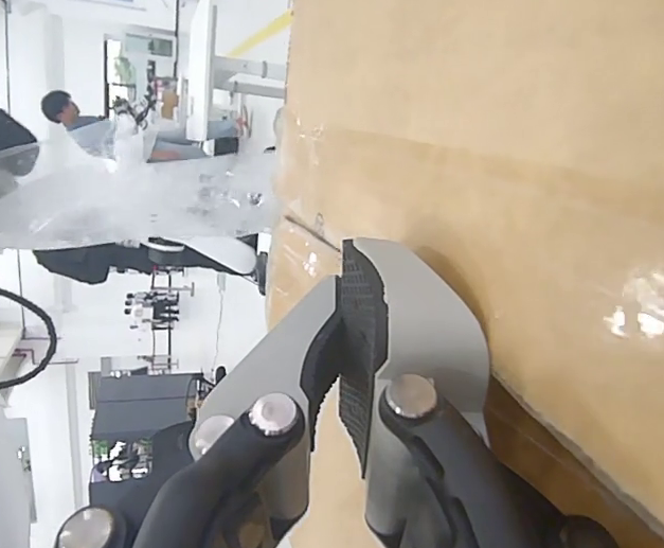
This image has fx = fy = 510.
Does the spot at (108, 311) lie beyond 4.7 meters of the camera? Write 1 for yes and 0 for no.
1
What's the camera's distance to the spot at (143, 386) (metres)?
5.28 meters.
If I'm looking through this camera, how far away is the spot at (79, 340) (metres)?
6.05 meters.
nearer the camera? the spot at (382, 335) or the spot at (30, 82)
The spot at (382, 335).
